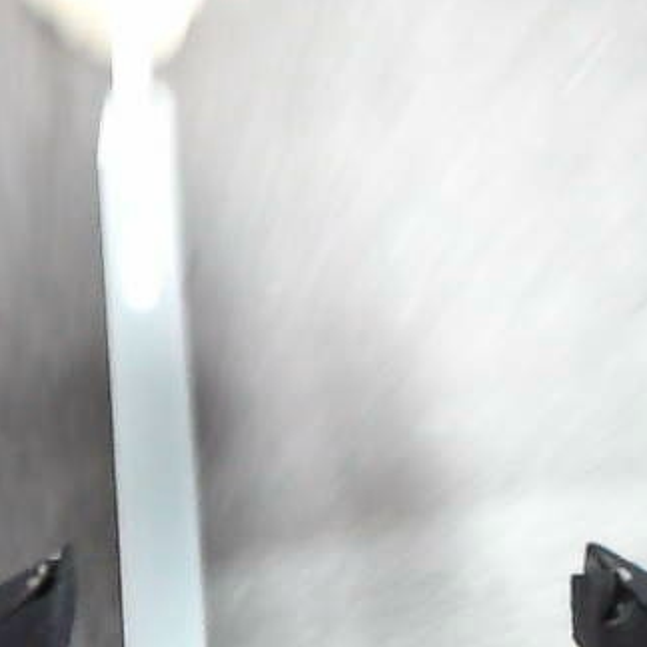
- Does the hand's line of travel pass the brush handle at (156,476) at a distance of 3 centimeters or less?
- No
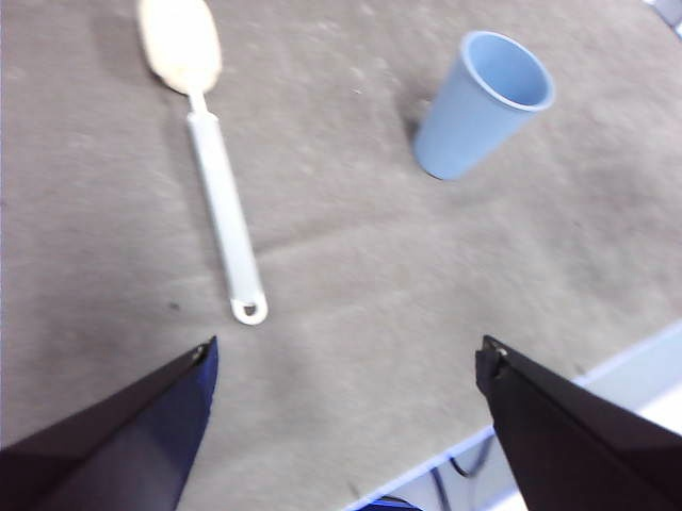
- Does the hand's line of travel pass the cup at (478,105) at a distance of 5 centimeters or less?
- No
